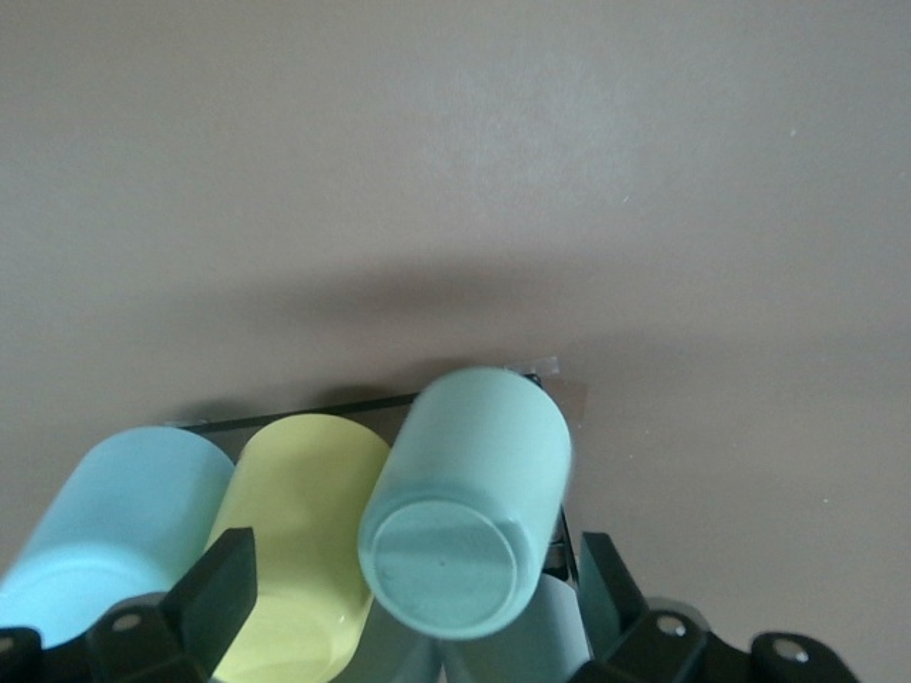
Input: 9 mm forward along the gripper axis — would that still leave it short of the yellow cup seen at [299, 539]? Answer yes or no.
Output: Yes.
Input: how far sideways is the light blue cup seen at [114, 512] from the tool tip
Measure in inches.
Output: Left 4 in.
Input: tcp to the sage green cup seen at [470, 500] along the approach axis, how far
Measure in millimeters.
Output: Around 9 mm.
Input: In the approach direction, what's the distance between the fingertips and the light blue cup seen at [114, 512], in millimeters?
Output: Around 29 mm.
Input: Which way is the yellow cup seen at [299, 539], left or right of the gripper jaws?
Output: Left.
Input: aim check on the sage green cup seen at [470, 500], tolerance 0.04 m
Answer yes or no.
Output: Yes.
